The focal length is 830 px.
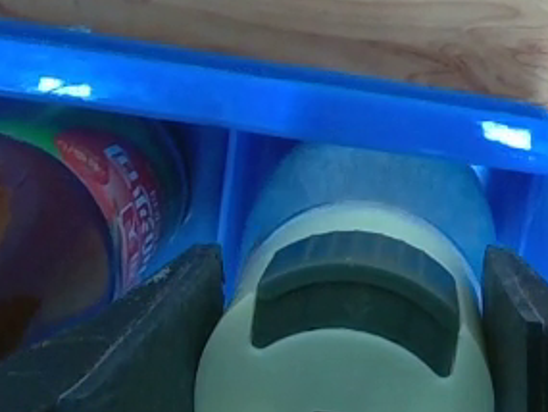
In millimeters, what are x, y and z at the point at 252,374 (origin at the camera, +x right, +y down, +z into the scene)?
(-3, 24, 120)

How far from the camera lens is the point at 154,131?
0.213 metres

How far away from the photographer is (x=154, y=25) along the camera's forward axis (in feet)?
0.797

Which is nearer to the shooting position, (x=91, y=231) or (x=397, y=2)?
(x=91, y=231)

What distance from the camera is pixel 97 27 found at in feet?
0.803

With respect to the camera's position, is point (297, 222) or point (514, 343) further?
point (297, 222)

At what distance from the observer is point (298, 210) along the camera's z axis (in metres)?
0.146

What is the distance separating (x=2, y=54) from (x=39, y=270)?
0.152 feet

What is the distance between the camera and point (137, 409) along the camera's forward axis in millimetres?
107

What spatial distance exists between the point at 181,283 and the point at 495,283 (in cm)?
4.9

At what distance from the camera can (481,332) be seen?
0.128m

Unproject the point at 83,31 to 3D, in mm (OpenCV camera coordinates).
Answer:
(-54, -50, 245)

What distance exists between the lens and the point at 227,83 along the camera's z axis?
159 mm

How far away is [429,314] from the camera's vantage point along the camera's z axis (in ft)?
0.392

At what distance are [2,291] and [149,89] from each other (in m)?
0.050

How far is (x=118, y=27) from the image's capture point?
244 mm

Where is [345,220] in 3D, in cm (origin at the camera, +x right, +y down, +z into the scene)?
(1.2, 0.2, 13.4)

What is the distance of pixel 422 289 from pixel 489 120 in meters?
0.050

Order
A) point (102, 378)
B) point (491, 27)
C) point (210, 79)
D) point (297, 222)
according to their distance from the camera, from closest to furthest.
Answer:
point (102, 378) → point (297, 222) → point (210, 79) → point (491, 27)

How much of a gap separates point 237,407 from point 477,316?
4.0cm

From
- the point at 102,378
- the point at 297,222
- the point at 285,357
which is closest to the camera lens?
the point at 102,378

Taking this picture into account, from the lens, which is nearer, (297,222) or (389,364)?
(389,364)
